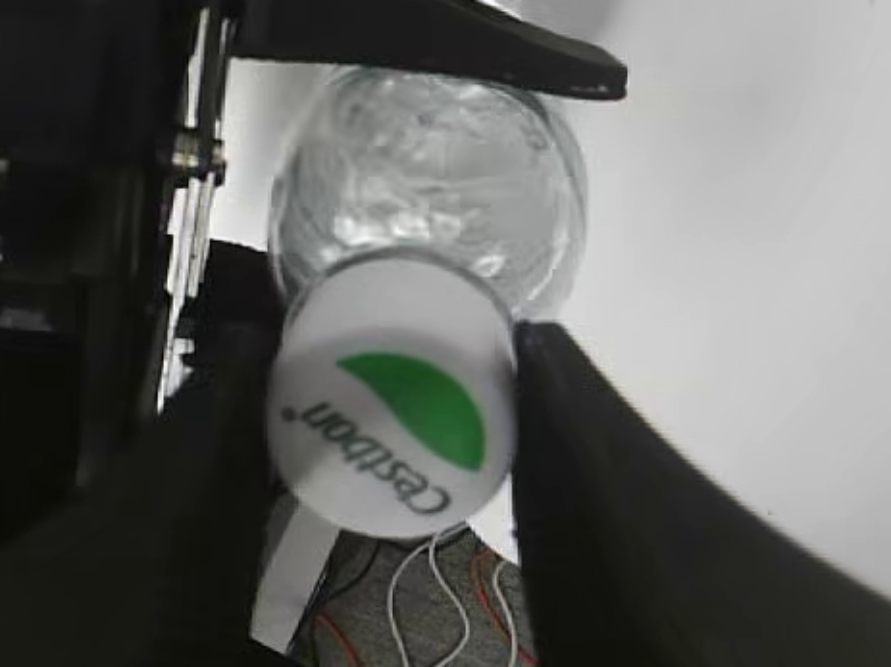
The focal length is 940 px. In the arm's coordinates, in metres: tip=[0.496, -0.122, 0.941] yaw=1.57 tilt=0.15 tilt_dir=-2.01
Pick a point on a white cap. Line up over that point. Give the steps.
White cap: pixel (391, 383)
Going straight down, the gripper lands at: (393, 401)
Error right in the image ≈ 0.001 m
Error up in the image ≈ 0.010 m
Image right, in the arm's axes = (cos(yaw), sin(yaw)) = (cos(1.57), sin(1.57)) = (0.001, 1.000)
Image up, in the arm's axes = (-sin(yaw), cos(yaw)) = (-1.000, 0.001)
Move = error right · image right + error up · image up = 0.001 · (0.001, 1.000) + 0.010 · (-1.000, 0.001) = (-0.010, 0.001) m
Goal = tip + move = (0.496, -0.122) + (-0.010, 0.001) = (0.486, -0.121) m
Distance to move = √((-0.010)² + 0.001²) = 0.010 m
Already lined up (within 0.02 m)? 0.010 < 0.02, so yes
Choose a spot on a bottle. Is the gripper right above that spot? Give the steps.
Bottle: pixel (430, 210)
Going straight down, the gripper lands at: (393, 401)
Error right in the image ≈ 0.001 m
Error up in the image ≈ 0.009 m
Image right, in the arm's axes = (cos(yaw), sin(yaw)) = (cos(1.57), sin(1.57)) = (0.001, 1.000)
Image up, in the arm's axes = (-sin(yaw), cos(yaw)) = (-1.000, 0.001)
Move = error right · image right + error up · image up = 0.001 · (0.001, 1.000) + 0.009 · (-1.000, 0.001) = (-0.009, 0.001) m
Goal = tip + move = (0.496, -0.122) + (-0.009, 0.001) = (0.487, -0.121) m
Distance to move = √((-0.009)² + 0.001²) = 0.009 m
Lined up (within 0.02 m)? 0.009 < 0.02, so yes
